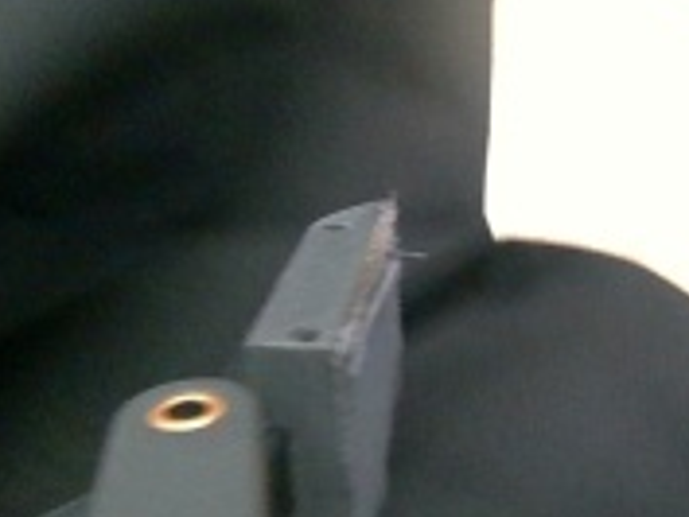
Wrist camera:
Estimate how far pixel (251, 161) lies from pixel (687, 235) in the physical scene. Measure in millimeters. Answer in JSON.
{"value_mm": 100}
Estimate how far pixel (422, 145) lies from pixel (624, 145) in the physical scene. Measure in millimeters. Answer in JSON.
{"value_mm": 53}
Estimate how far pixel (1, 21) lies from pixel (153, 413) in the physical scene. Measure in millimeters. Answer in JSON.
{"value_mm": 106}
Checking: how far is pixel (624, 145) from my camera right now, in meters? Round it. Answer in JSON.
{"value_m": 0.20}
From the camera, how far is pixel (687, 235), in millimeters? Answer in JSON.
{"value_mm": 188}
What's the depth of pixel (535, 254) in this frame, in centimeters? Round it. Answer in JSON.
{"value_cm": 18}
